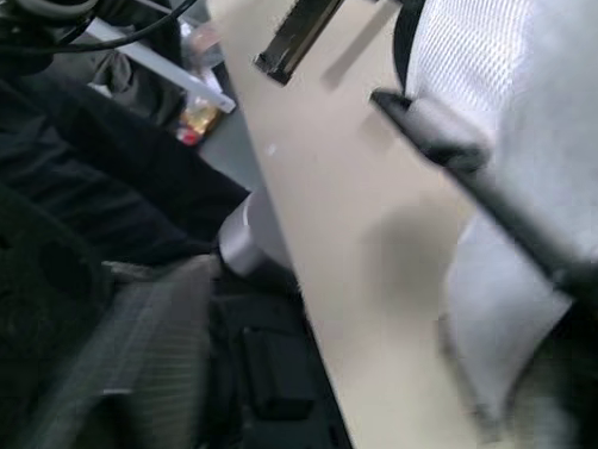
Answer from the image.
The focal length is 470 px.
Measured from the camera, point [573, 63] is 88 mm away.
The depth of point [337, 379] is 152 mm.
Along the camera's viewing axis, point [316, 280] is 174 mm out.
